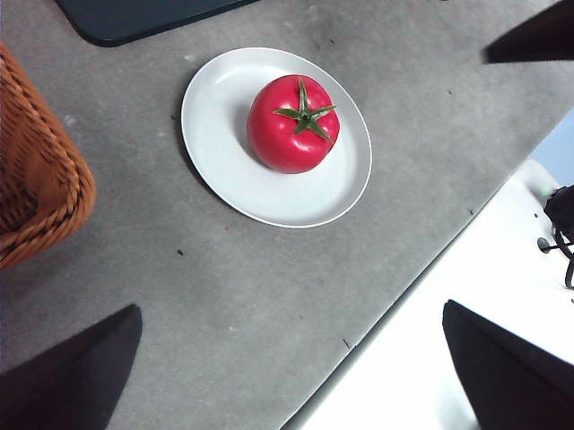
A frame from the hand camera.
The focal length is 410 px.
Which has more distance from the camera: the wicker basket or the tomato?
The tomato
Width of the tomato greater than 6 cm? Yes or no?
Yes
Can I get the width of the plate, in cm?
Approximately 18.7 cm
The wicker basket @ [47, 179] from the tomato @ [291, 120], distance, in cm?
Approximately 18.2 cm
